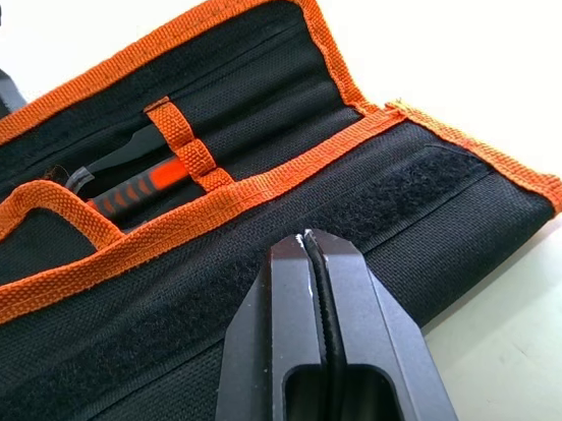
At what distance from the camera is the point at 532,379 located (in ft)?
0.31

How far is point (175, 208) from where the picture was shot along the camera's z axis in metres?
0.13

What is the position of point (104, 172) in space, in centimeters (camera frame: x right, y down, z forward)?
(-6.2, -1.3, 13.9)

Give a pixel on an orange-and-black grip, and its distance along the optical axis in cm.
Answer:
(134, 184), 13.4 cm

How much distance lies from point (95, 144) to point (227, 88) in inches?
2.07

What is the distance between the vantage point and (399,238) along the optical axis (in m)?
0.11

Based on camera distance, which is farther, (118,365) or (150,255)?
(150,255)

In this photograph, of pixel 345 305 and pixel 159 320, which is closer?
pixel 345 305

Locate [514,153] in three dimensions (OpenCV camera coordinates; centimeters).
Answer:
(6.8, -1.7, 11.9)

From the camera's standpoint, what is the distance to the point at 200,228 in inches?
4.80

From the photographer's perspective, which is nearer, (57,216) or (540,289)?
(540,289)

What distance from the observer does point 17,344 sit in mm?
103

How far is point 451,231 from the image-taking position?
10.8 centimetres

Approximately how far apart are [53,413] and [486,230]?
0.12 metres

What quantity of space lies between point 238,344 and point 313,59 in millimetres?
116

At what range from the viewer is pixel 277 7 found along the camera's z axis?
0.493 ft

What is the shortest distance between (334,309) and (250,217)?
6.1 centimetres

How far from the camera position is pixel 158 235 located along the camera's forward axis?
0.12 meters
